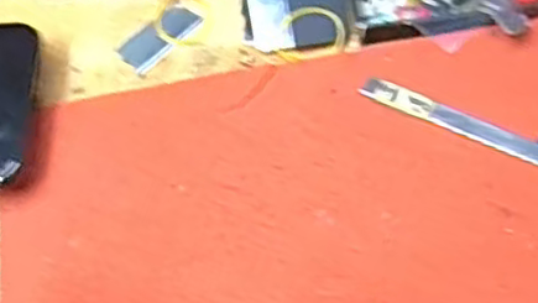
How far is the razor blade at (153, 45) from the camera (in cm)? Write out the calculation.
Edge pixels: (127, 64), (190, 9)
True size ≈ 3.8 cm
Size in the image = √((190 - 127)² + (64 - 9)²) = 84 px
Focal length ≈ 810 px
Distance = focal length × true size / size in the image = 810 × 3.8 / 84 = 36.6 cm
